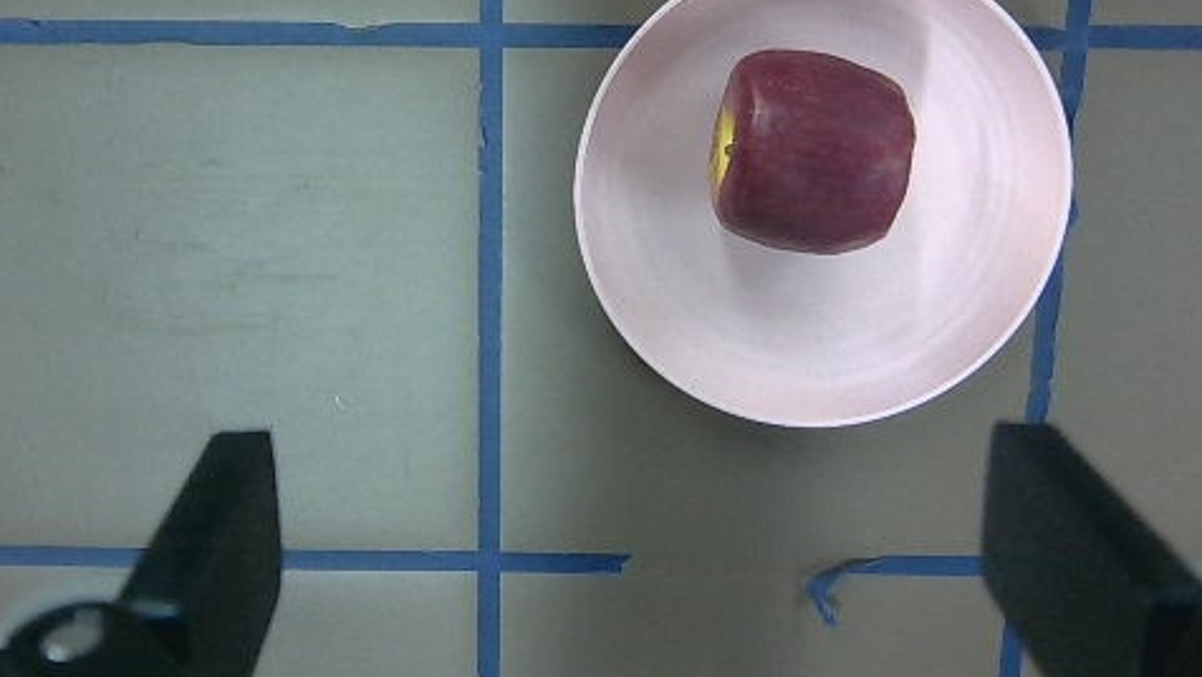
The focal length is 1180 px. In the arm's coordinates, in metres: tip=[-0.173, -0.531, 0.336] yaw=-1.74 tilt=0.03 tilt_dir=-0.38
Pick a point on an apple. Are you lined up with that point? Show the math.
Apple: at (811, 130)
Where the gripper would land: (586, 127)
Gap right in the image ≈ 0.079 m
Gap up in the image ≈ 0.005 m
Image right, in the arm's axes = (cos(yaw), sin(yaw)) = (cos(-1.74), sin(-1.74)) = (-0.168, -0.986)
Image up, in the arm's axes = (-sin(yaw), cos(yaw)) = (0.986, -0.168)
Move = gap right × image right + gap up × image up = 0.079 × (-0.168, -0.986) + 0.005 × (0.986, -0.168) = (-0.008, -0.079) m
Goal = tip + move = (-0.173, -0.531) + (-0.008, -0.079) = (-0.181, -0.610) m
Distance to move = √((-0.008)² + (-0.079)²) = 0.079 m
Lined up (within 0.02 m)? 0.079 ≥ 0.02, so no
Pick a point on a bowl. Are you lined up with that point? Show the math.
Bowl: at (771, 337)
Where the gripper would land: (586, 127)
Gap right in the image ≈ 0.079 m
Gap up in the image ≈ -0.095 m
Image right, in the arm's axes = (cos(yaw), sin(yaw)) = (cos(-1.74), sin(-1.74)) = (-0.168, -0.986)
Image up, in the arm's axes = (-sin(yaw), cos(yaw)) = (0.986, -0.168)
Move = gap right × image right + gap up × image up = 0.079 × (-0.168, -0.986) + (-0.095) × (0.986, -0.168) = (-0.107, -0.062) m
Goal = tip + move = (-0.173, -0.531) + (-0.107, -0.062) = (-0.280, -0.593) m
Distance to move = √((-0.107)² + (-0.062)²) = 0.124 m
Lined up (within 0.02 m)? 0.124 ≥ 0.02, so no
